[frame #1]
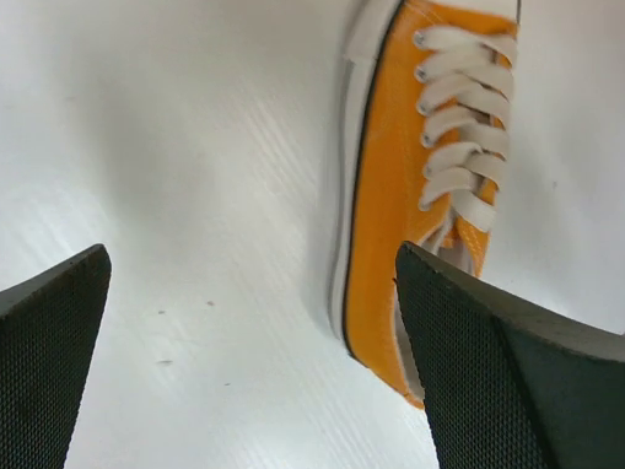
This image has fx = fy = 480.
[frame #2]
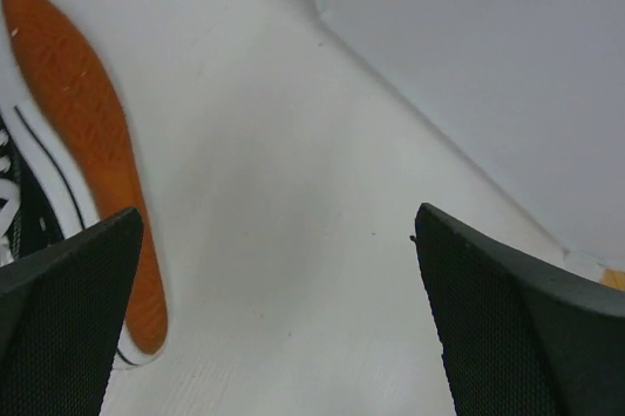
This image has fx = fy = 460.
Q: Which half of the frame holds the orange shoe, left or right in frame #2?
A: left
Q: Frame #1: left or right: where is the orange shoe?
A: right
